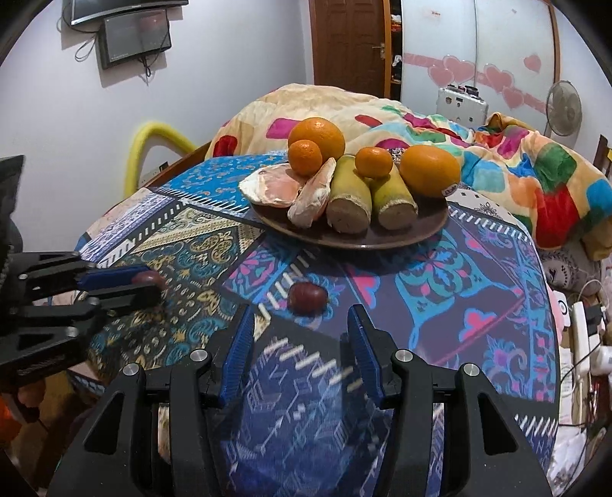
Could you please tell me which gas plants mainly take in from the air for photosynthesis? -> Carbon dioxide
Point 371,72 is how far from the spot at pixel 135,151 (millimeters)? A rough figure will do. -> 2287 mm
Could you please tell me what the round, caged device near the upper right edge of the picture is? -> An electric fan
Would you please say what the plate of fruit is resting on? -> A table with a patterned cloth
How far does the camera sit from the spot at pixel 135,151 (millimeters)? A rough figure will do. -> 901 mm
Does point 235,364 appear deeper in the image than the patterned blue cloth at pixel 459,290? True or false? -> false
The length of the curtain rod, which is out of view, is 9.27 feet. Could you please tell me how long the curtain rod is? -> The curtain rod is 9.27 feet long.
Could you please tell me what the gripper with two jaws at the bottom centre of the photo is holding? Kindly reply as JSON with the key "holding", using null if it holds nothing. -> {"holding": null}
